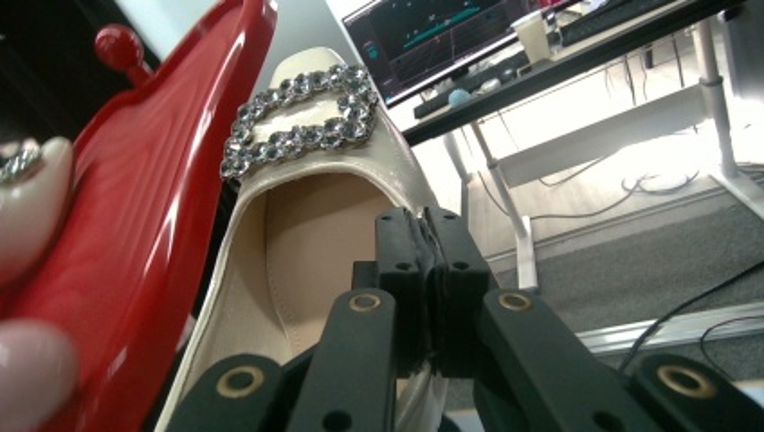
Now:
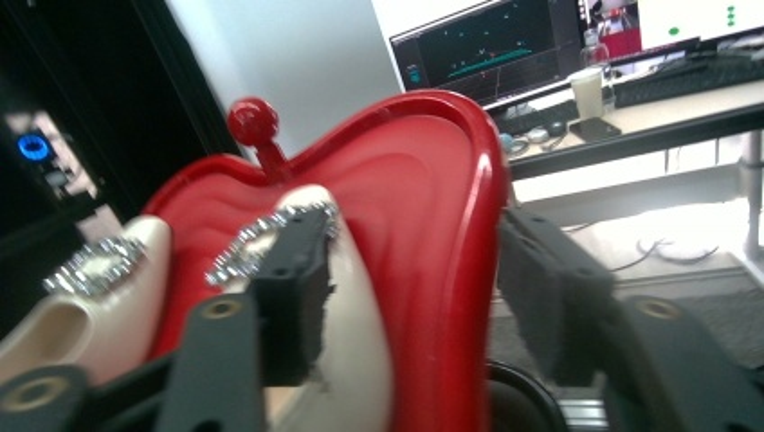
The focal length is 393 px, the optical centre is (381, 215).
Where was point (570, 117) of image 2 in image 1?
[521, 64]
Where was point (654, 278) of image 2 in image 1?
[640, 211]
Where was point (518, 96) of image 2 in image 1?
[474, 54]
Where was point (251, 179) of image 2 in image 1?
[133, 101]
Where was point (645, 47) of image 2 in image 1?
out of view
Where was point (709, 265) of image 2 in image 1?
[691, 190]
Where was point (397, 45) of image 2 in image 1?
[350, 25]
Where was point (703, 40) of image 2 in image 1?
out of view
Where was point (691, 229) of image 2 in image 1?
[672, 160]
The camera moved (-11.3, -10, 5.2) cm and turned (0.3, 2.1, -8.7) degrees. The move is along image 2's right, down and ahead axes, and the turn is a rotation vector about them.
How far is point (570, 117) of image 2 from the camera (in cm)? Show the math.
Match in image 1: (521, 64)
Lens distortion: small
With the camera's turn undone = (521, 64) rotated by (-0.3, -2.1, 8.7) degrees = (525, 90)
Parallax in x = 525 − 570 = -45 px
Pixels from centre = 525 − 381 = 144 px
Depth = (focal length × move right − pixels from centre × move ahead) ÷ parallax = (393 × (-11.3) − 144 × 5.2) ÷ (-45) = (-4440.9 − 748.8) ÷ (-45) = -5189.7 ÷ (-45) = 115.3 cm
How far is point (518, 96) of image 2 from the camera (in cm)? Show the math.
Match in image 1: (474, 54)
Lens distortion: small
With the camera's turn undone = (474, 54) rotated by (-0.3, -2.1, 8.7) degrees = (482, 72)
Parallax in x = 482 − 518 = -36 px
Pixels from centre = 482 − 381 = 101 px
Depth = (focal length × move right − pixels from centre × move ahead) ÷ parallax = (393 × (-11.3) − 101 × 5.2) ÷ (-36) = (-4440.9 − 525.2) ÷ (-36) = -4966.1 ÷ (-36) = 137.9 cm
